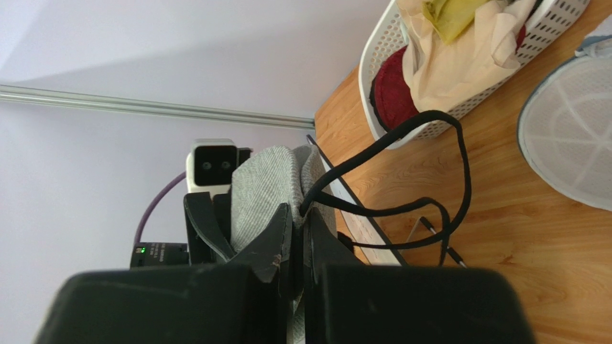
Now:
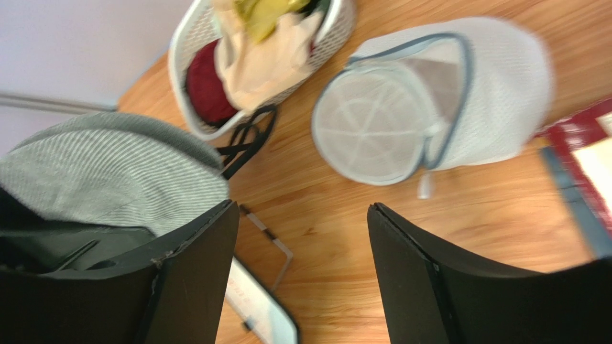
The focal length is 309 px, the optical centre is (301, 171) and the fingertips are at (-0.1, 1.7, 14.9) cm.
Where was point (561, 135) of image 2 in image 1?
out of view
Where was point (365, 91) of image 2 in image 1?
[607, 84]
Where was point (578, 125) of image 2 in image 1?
out of view
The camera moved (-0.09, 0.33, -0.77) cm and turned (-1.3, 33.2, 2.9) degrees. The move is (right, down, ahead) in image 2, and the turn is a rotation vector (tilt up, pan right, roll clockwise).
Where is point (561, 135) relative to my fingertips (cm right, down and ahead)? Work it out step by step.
Match in image 1: out of view, so can't triangulate
Estimated depth ~ 24.1 cm
Right of the camera ~ 20.5 cm
Down from the camera ~ -2.8 cm
Offset = (right, down, depth) - fingertips = (20.5, -2.8, 24.1) - (-0.1, 1.7, 14.9) = (20.6, -4.5, 9.2) cm
Between the fingers? no
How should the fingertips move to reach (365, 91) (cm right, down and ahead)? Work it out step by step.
Match in image 1: (607, 84)
Lens distortion: small
Corrected for the turn = (607, 84) rotated by (1.3, -33.2, -2.9) degrees = (362, 94)
Disparity in x = 362 - 365 = -3 px, too small to triangulate
Estimated depth ~ 36.5 cm
Right of the camera = (x - centre x) * depth / focal length = (365 - 301) * 36.5 / 309 = 7.6 cm
Down from the camera = (y - centre y) * depth / focal length = (91 - 171) * 36.5 / 309 = -9.4 cm
Offset = (right, down, depth) - fingertips = (7.6, -9.4, 36.5) - (-0.1, 1.7, 14.9) = (7.7, -11.1, 21.6) cm
Between the fingers? no
